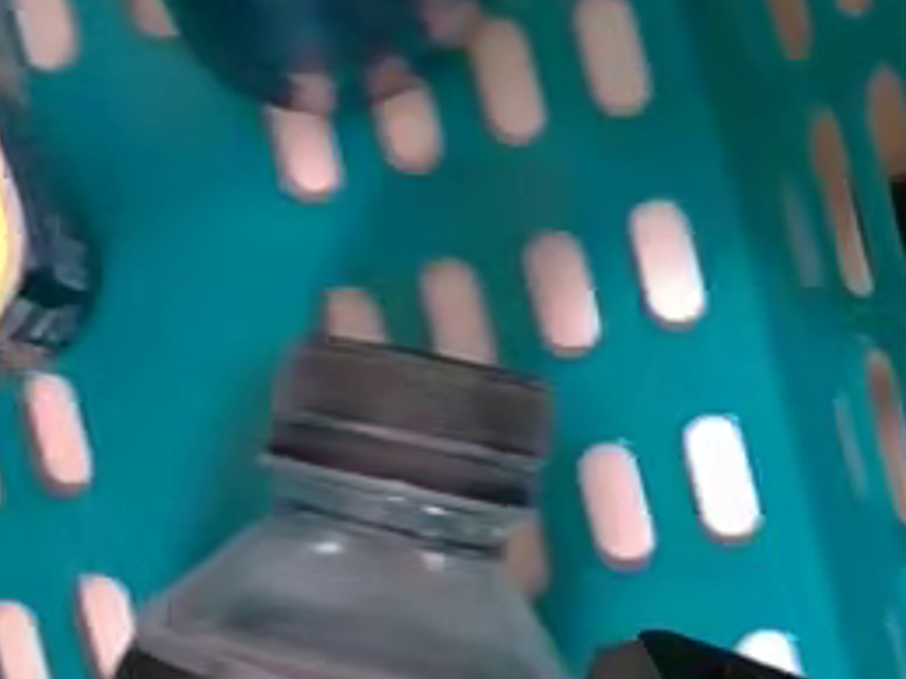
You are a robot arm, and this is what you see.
How broad is the black cap @ [397, 414], in centimeters? 1.8 cm
The black cap @ [397, 414]: how long, in centimeters? 3.8 cm
